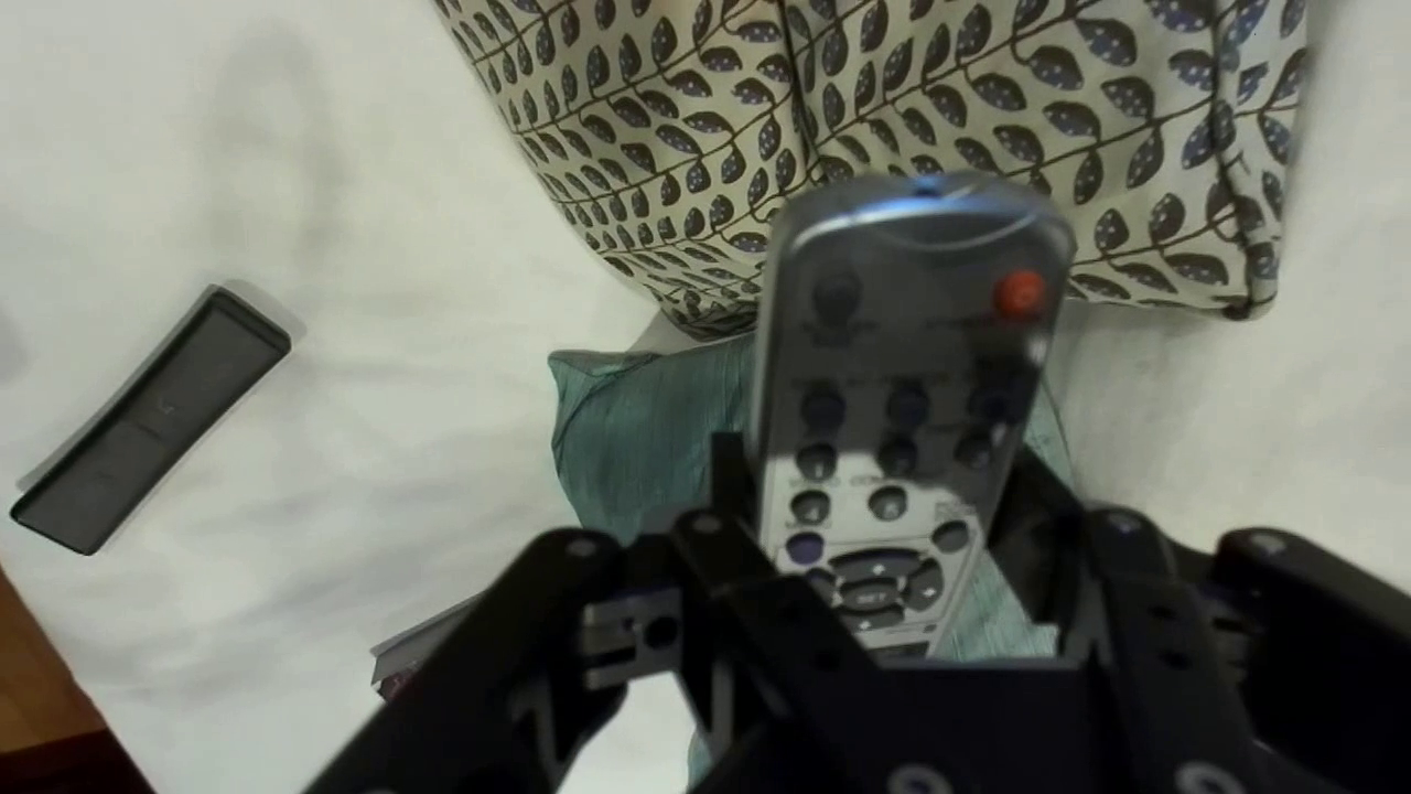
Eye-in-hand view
### If someone wrongly assumed the black remote near (227, 345) and the grey remote near (918, 263) were equally far from the camera, would they underestimate or overestimate how big the grey remote near (918, 263) is compared with the black remote near (227, 345)?
overestimate

### Is the grey remote near (918, 263)'s center x pixel coordinate less than the black remote near (227, 345)'s?
no

### If the black remote near (227, 345) were moved halfway toward the grey remote near (918, 263), would it then be left of the grey remote near (918, 263) in the camera's view?
yes

